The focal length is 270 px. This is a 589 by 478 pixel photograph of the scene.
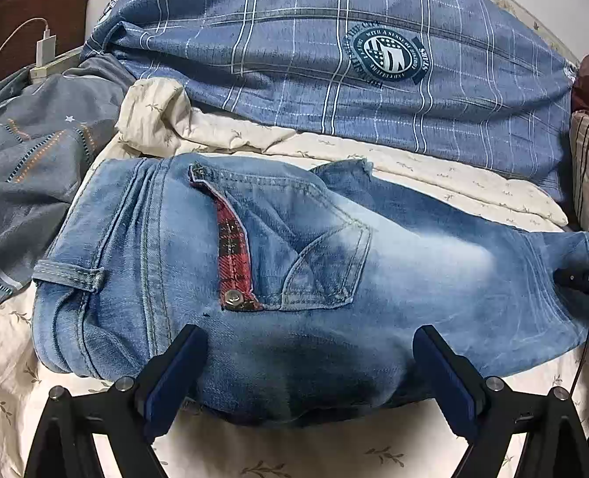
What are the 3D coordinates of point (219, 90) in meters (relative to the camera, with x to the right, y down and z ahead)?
(-0.120, -0.235, 0.368)

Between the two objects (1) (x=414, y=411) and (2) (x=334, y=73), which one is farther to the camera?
(2) (x=334, y=73)

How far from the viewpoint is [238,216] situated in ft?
0.54

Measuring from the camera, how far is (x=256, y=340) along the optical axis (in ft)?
0.40

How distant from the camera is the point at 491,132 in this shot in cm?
40.2

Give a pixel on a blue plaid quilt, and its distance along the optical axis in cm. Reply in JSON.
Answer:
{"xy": [353, 52], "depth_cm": 34.7}

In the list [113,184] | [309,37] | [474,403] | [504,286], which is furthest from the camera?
[309,37]

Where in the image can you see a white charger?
[45, 50]

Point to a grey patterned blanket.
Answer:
(23, 162)

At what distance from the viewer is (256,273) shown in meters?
0.15

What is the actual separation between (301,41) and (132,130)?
287mm

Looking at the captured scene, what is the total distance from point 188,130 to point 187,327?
0.30 meters

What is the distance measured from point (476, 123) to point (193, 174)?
508mm

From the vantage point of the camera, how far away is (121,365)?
0.10m

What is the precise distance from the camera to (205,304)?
128 millimetres

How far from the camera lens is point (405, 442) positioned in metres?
0.12

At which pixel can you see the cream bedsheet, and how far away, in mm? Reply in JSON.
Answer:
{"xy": [265, 469], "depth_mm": 103}

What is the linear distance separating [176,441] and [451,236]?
27.2cm

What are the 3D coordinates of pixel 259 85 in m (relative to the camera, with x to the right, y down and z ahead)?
(-0.057, -0.242, 0.373)

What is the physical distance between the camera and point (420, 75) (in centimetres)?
37.3

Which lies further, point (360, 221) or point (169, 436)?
point (360, 221)
